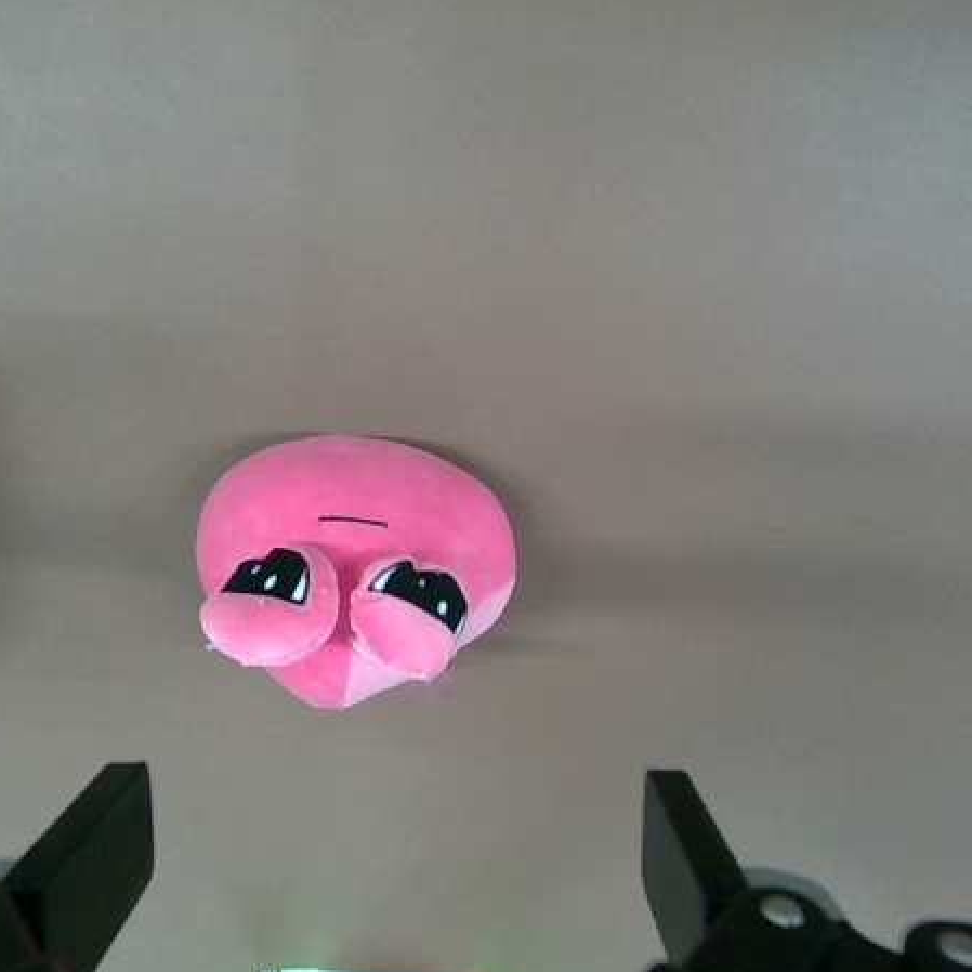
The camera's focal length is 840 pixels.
**Question:** The hot-pink toy within 31cm of the fingers' ends? Return JSON.
**Answer:** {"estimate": true}

